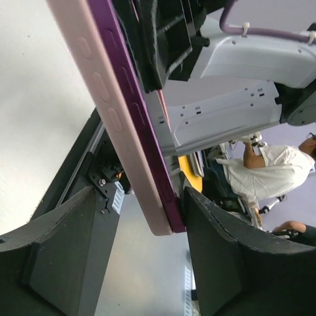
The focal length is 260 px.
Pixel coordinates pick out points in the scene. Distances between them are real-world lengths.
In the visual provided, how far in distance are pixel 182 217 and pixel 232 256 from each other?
0.241 feet

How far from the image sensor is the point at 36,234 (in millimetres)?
77

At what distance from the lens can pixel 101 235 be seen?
439 millimetres

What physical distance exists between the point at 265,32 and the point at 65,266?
1.171 feet

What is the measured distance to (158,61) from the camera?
145 millimetres

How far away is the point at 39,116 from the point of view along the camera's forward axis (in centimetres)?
39.7

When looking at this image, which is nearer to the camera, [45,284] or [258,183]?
[45,284]

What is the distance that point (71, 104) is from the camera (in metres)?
0.482

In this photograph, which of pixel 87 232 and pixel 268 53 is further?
pixel 268 53

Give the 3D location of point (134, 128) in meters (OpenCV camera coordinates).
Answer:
(-0.010, -0.013, 0.114)

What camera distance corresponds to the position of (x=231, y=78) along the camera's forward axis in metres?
0.726

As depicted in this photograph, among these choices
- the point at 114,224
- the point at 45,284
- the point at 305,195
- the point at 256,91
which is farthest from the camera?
the point at 305,195

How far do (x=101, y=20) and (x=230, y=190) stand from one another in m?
2.052

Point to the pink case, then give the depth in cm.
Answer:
[102,86], 10.1 cm

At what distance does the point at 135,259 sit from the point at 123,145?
45.3 cm

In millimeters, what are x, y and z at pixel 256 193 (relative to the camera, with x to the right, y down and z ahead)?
(747, 269, 2009)

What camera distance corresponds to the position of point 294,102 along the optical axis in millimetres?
404

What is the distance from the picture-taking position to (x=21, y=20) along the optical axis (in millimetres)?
424
